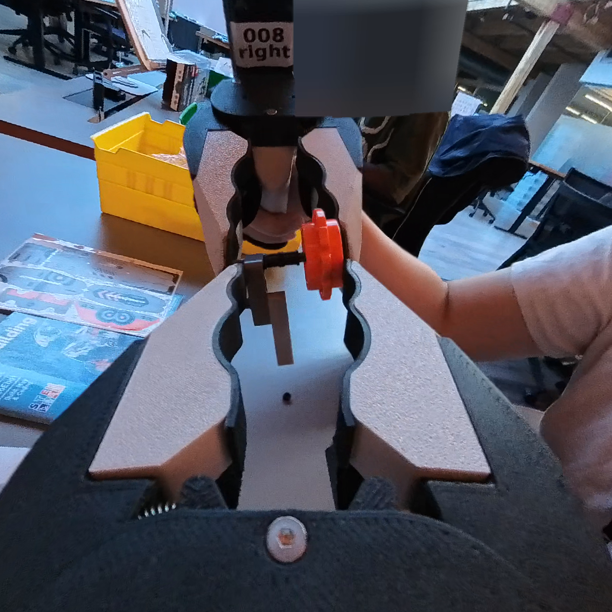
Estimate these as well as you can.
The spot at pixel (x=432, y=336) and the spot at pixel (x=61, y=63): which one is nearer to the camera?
The spot at pixel (x=432, y=336).
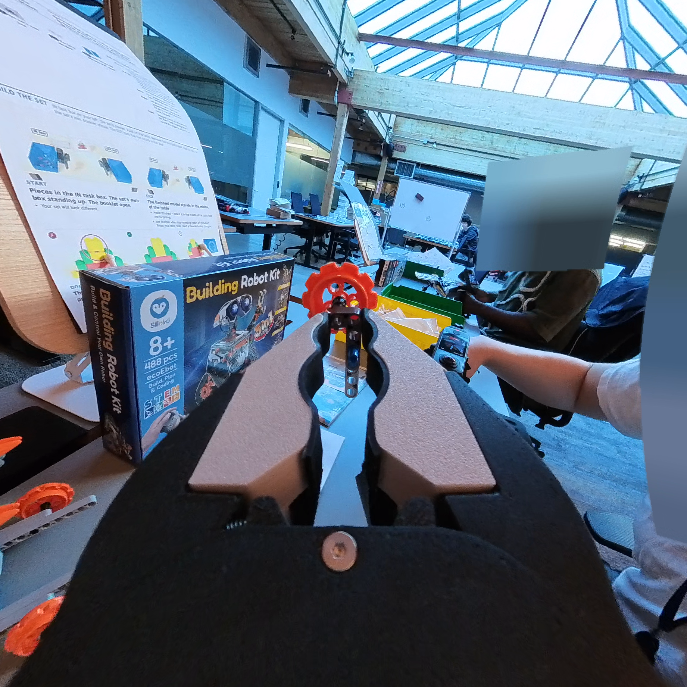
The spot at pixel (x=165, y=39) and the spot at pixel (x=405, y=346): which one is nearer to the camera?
The spot at pixel (x=405, y=346).
